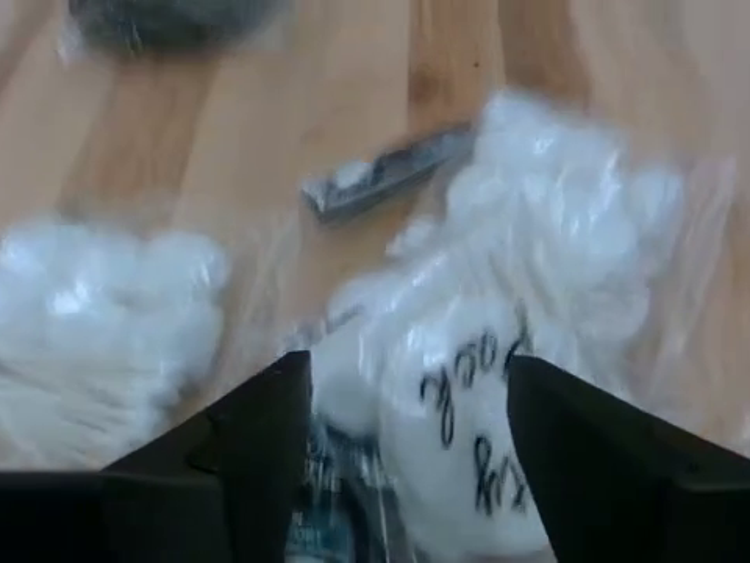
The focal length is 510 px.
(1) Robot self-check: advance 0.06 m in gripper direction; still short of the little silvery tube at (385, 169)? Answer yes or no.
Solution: yes
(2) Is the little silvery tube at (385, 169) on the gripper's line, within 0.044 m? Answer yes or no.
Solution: yes
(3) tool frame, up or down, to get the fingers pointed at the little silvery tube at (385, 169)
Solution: up
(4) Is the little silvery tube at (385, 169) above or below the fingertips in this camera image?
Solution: above
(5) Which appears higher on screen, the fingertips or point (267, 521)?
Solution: the fingertips
